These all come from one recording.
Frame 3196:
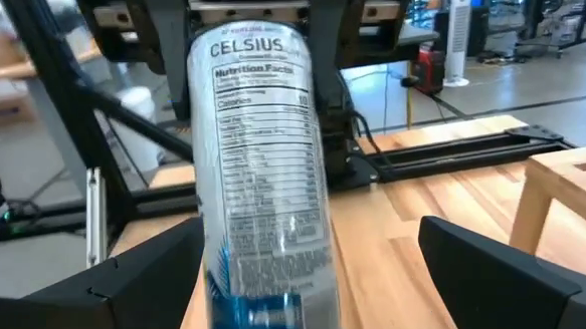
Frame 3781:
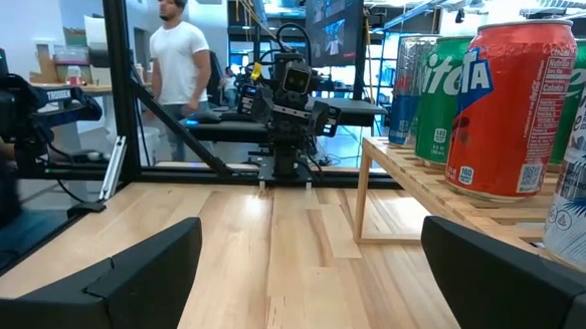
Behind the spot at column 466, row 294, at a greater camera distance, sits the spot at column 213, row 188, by 64.3 cm.
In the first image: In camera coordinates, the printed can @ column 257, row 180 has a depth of 12.4 cm.
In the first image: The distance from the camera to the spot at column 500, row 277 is 7.3 cm.
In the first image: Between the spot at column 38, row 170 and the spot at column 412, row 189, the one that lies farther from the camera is the spot at column 38, row 170.
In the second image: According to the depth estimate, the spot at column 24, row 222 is 55.6 cm from the camera.
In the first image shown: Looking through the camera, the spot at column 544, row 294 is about 6.2 cm away.
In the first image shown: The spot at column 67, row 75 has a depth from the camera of 42.6 cm.
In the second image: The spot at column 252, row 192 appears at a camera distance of 71.7 cm.
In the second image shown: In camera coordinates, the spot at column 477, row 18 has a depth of 473.5 cm.
